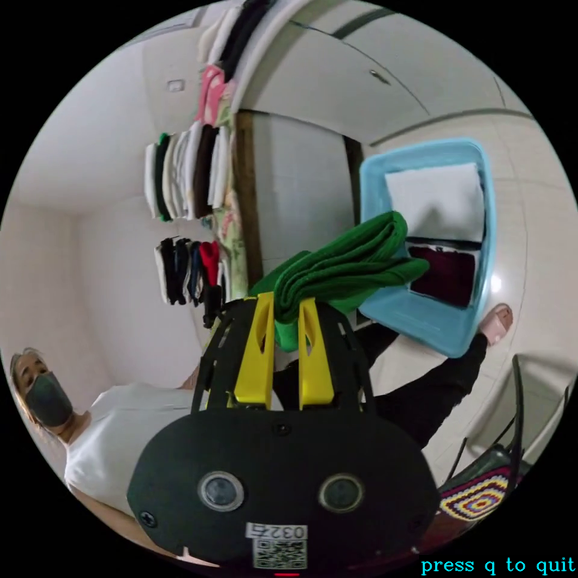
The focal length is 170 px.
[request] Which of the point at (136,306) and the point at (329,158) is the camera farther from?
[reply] the point at (136,306)
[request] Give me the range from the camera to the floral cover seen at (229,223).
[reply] about 459 mm
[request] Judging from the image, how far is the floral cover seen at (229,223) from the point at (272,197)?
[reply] about 156 mm
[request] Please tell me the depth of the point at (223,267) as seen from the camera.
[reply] about 494 mm
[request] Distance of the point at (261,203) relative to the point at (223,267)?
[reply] about 223 mm
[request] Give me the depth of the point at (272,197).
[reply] about 481 mm
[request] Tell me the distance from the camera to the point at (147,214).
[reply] about 1331 mm
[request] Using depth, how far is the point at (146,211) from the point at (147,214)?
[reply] about 34 mm
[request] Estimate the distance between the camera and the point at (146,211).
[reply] about 1316 mm
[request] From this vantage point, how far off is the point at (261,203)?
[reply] about 470 mm
